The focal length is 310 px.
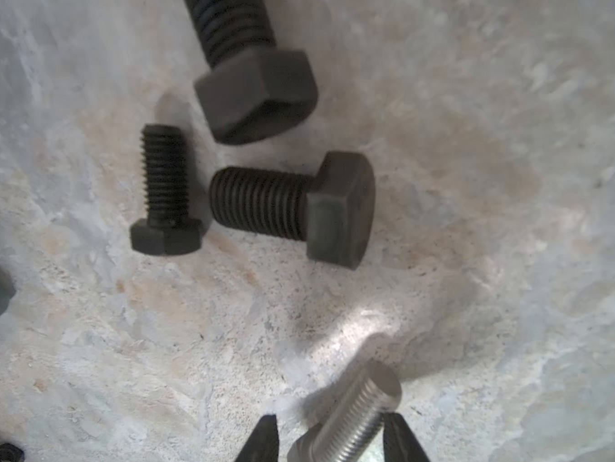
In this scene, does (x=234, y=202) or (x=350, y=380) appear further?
(x=350, y=380)

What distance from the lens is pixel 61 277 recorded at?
128 millimetres

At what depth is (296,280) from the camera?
0.098 metres

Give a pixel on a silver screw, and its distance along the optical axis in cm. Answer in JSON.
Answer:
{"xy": [348, 429], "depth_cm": 8.9}

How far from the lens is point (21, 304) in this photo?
0.141 m

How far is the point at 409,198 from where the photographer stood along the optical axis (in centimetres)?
8.0

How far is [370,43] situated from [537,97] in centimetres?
3.9

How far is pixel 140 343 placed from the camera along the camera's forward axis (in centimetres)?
12.9

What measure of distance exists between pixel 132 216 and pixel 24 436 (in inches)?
7.17

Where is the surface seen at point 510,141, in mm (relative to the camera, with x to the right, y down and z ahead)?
(48, -19, 69)

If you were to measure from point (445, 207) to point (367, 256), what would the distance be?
0.082 feet

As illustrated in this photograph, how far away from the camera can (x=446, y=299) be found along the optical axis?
0.085m

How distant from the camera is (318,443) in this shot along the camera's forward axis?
0.314ft

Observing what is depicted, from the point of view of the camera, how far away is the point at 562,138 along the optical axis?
0.217 ft

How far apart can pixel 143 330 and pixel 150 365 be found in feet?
0.058

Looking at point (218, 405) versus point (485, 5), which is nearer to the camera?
point (485, 5)

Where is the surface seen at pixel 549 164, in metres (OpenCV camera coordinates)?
(0.057, -0.014, 0.068)

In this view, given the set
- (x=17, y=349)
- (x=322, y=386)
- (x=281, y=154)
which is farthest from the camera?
(x=17, y=349)
